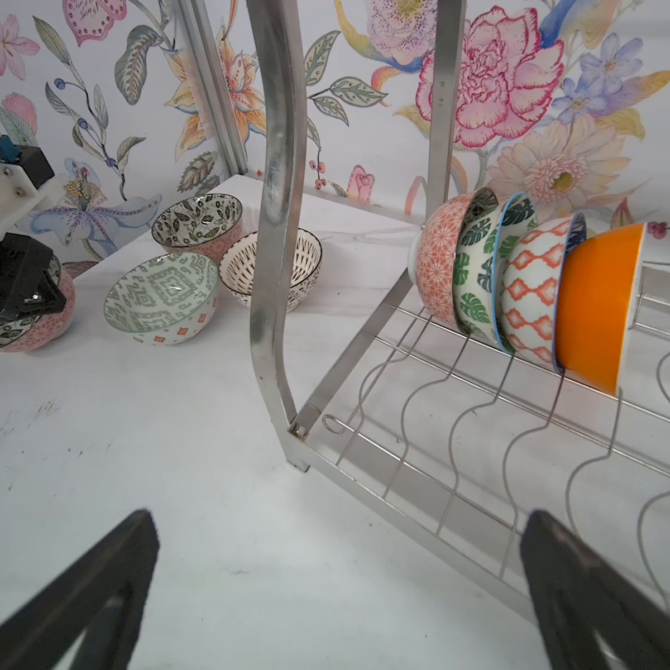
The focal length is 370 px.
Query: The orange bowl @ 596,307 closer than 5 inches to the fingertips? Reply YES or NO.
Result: NO.
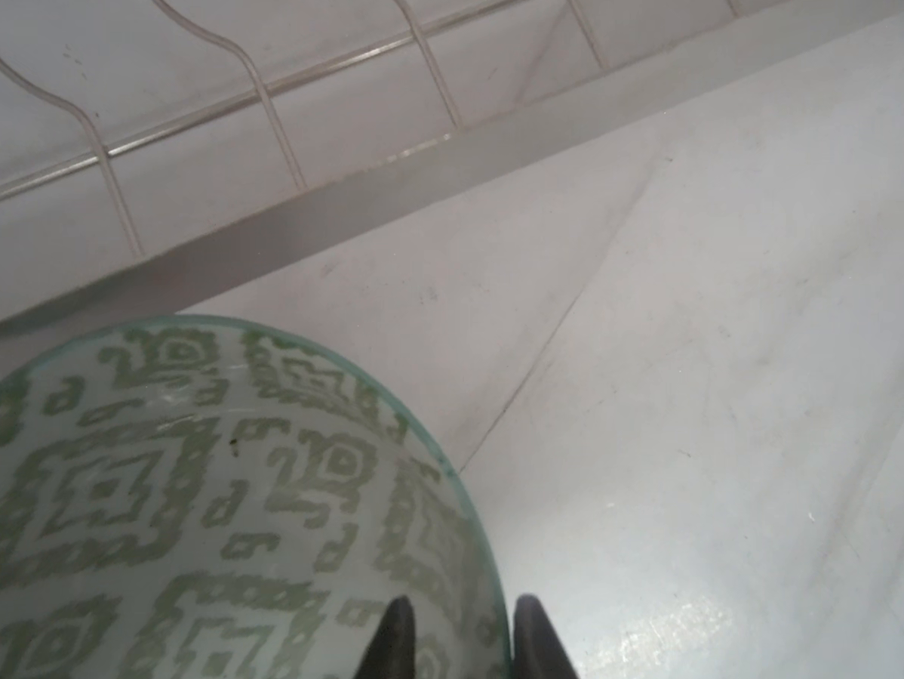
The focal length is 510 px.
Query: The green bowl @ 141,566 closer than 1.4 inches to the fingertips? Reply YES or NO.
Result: NO.
